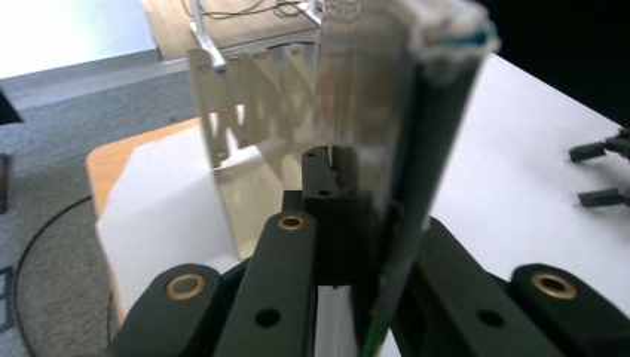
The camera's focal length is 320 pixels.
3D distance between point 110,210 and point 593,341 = 0.439 metres
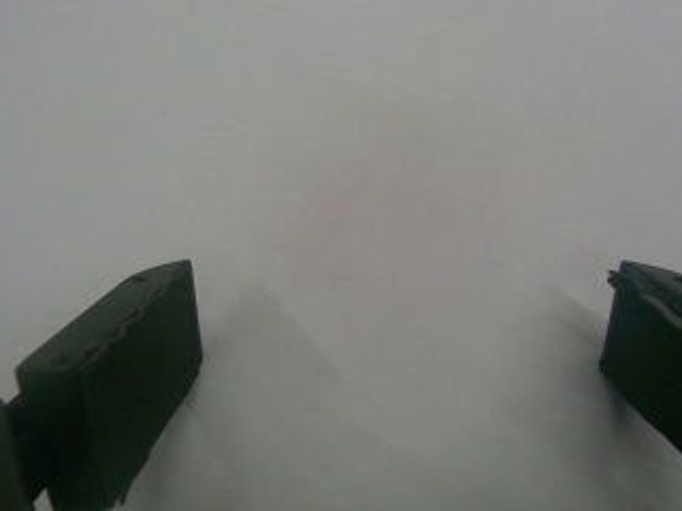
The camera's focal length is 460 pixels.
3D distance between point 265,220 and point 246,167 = 0.018 metres
